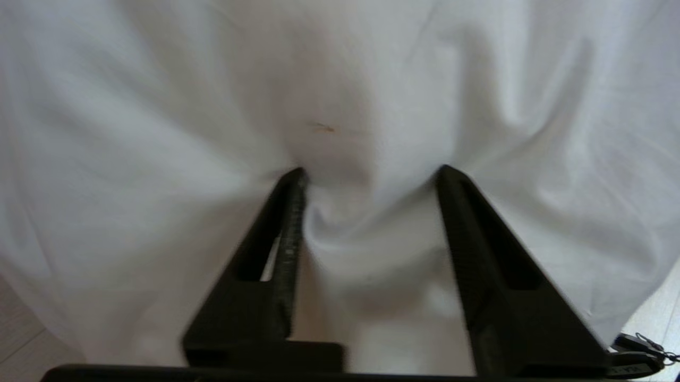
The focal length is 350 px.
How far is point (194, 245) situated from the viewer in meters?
0.142

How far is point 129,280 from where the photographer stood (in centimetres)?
14.4

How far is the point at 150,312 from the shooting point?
149 millimetres

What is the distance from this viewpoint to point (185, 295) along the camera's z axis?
0.148 metres

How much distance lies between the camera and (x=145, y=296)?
14.7 centimetres

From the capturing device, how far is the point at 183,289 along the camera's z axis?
147mm

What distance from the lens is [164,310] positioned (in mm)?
149

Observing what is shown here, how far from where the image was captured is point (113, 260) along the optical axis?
5.46 inches

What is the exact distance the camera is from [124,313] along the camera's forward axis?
14.8 cm
